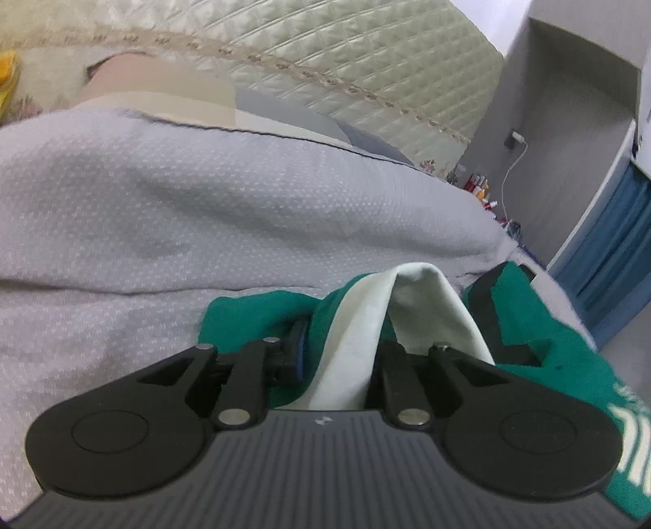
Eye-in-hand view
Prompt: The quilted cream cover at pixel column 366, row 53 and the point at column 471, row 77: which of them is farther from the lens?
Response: the point at column 471, row 77

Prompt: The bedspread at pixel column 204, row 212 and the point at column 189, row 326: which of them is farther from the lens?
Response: the bedspread at pixel column 204, row 212

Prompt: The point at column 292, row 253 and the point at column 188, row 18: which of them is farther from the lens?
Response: the point at column 188, row 18

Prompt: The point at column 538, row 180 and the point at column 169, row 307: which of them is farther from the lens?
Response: the point at column 538, row 180

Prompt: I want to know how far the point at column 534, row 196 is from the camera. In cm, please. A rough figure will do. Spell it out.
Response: one hundred twenty-five centimetres

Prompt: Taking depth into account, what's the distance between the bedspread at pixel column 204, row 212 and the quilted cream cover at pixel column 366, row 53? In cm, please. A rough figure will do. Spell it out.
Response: fifty-seven centimetres

